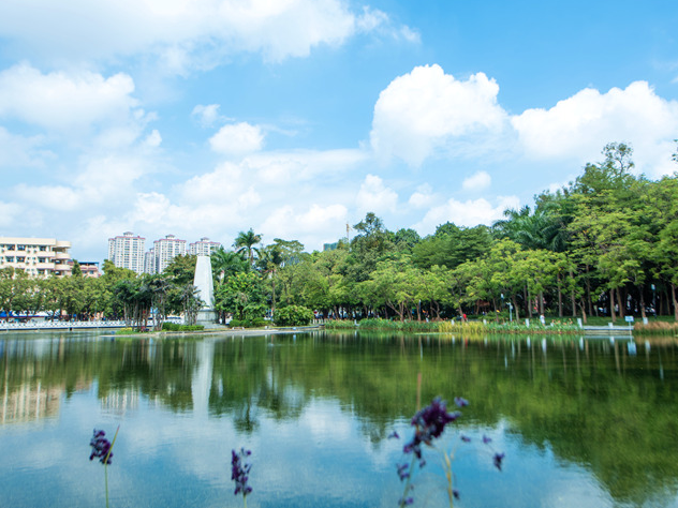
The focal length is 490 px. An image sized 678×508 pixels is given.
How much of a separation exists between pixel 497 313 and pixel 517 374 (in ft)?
104

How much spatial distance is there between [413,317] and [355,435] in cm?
4641

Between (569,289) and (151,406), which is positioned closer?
(151,406)

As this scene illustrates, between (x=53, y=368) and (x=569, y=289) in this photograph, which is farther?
(x=569, y=289)

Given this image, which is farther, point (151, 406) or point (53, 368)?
point (53, 368)

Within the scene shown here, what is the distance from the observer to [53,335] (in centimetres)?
4075

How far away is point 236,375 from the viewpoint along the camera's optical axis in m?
13.8

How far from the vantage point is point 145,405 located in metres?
9.82

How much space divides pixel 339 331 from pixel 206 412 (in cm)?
3375

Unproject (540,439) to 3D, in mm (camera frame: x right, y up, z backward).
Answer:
(2788, -2579, -6693)

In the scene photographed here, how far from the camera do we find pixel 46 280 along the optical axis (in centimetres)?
6683

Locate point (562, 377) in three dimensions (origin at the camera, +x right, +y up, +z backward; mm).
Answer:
(5462, -3027, -11768)

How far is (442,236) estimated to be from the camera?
58.3 m

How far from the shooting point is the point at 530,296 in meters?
37.6

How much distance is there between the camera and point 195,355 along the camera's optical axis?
67.7ft

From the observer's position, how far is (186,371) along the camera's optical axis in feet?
49.9

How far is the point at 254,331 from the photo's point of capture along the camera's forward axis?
133ft

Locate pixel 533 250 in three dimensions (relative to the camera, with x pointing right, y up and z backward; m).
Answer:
(16.33, 0.30, -40.50)

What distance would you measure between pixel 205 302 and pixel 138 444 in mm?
37191

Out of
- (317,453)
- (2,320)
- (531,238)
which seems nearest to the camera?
(317,453)

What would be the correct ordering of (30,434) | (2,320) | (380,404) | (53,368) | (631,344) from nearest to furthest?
(30,434) → (380,404) → (53,368) → (631,344) → (2,320)

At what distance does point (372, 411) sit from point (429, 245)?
44137 millimetres

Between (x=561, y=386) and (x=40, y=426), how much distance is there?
1004cm
